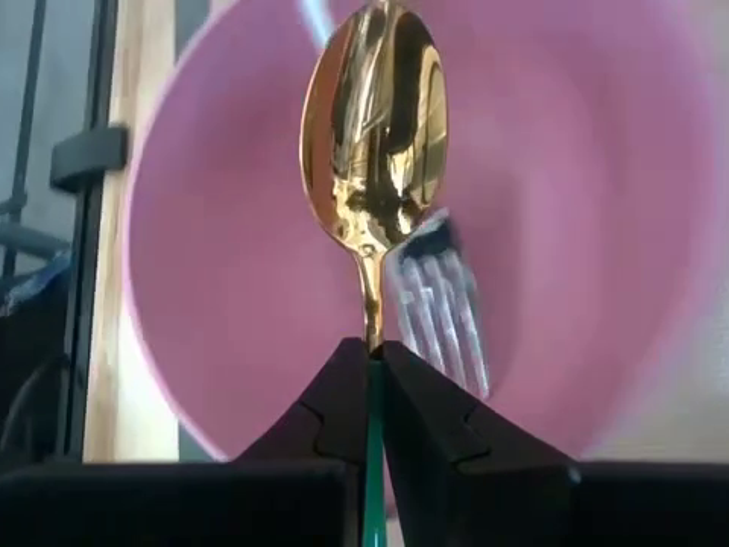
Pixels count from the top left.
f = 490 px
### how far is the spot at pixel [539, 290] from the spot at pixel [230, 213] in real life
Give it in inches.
4.1 inches.

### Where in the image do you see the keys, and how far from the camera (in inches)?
Keys not found.

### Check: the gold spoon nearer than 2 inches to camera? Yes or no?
No.

